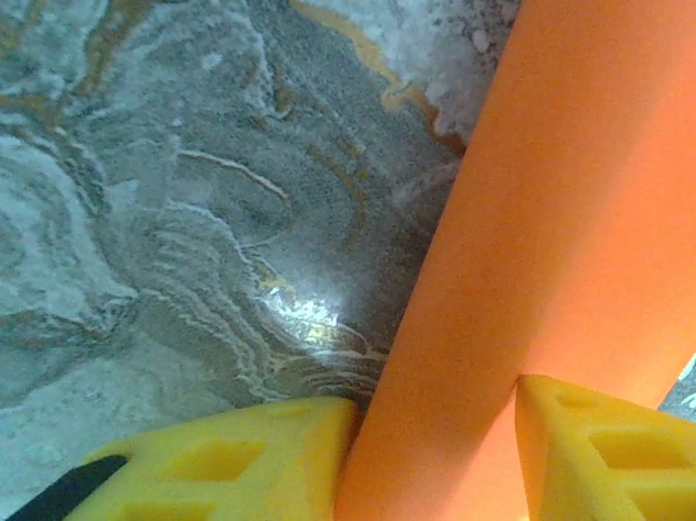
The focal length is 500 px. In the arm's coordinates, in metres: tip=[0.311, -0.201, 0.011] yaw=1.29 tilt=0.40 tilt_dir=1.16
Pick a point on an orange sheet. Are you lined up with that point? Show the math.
Orange sheet: at (641, 157)
Where the gripper would land: (421, 404)
Gap right in the image ≈ 0.039 m
Gap up in the image ≈ 0.044 m
Image right, in the arm's axes = (cos(yaw), sin(yaw)) = (cos(1.29), sin(1.29)) = (0.277, 0.961)
Image up, in the arm's axes = (-sin(yaw), cos(yaw)) = (-0.961, 0.277)
Move = gap right × image right + gap up × image up = 0.039 × (0.277, 0.961) + 0.044 × (-0.961, 0.277) = (-0.031, 0.050) m
New position = tip + move = (0.311, -0.201) + (-0.031, 0.050) = (0.280, -0.151) m
Distance to move = √((-0.031)² + 0.050²) = 0.059 m
Lined up (within 0.02 m)? 0.059 ≥ 0.02, so no
